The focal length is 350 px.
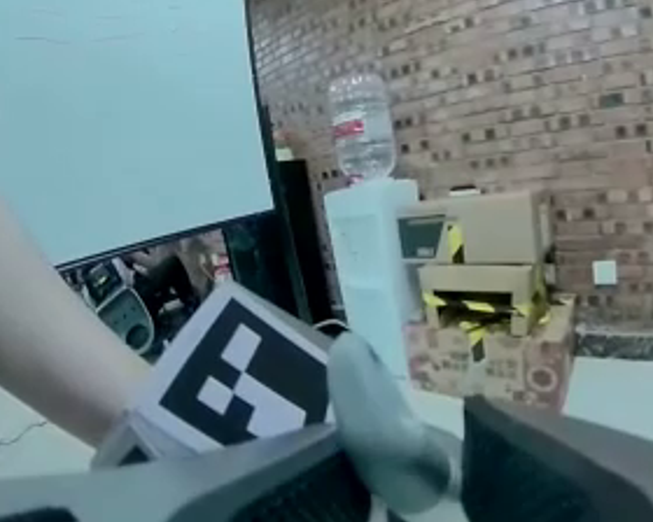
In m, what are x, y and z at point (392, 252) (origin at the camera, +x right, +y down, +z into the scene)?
(0.246, -0.029, 1.308)

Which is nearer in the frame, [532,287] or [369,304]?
[532,287]

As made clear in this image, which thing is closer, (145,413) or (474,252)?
(145,413)

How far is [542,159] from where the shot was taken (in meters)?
1.107

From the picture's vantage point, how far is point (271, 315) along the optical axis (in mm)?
141

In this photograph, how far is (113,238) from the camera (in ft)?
2.310

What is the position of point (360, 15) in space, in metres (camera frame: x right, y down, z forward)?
(0.111, -1.170, 1.456)

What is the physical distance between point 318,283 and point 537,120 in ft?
4.759

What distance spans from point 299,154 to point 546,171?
1.342m

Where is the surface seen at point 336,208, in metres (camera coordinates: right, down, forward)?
(0.038, -0.210, 1.418)

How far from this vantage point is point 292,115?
194.1 centimetres

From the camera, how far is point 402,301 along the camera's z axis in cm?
135.5

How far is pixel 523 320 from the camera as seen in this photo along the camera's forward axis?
963 mm

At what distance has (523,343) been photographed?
38.50 inches

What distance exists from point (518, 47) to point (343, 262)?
110.2cm

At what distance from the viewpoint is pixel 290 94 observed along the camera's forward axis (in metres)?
1.911

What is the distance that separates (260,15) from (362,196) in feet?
4.987

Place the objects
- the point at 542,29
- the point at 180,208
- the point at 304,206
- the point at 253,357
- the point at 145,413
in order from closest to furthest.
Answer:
1. the point at 145,413
2. the point at 253,357
3. the point at 180,208
4. the point at 542,29
5. the point at 304,206

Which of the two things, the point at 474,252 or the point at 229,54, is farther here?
the point at 474,252

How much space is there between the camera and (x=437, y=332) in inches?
47.01

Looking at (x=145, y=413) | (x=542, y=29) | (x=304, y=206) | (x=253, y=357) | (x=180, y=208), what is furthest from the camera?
(x=304, y=206)

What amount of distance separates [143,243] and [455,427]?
106.6cm

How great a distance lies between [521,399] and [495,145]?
3.159 feet
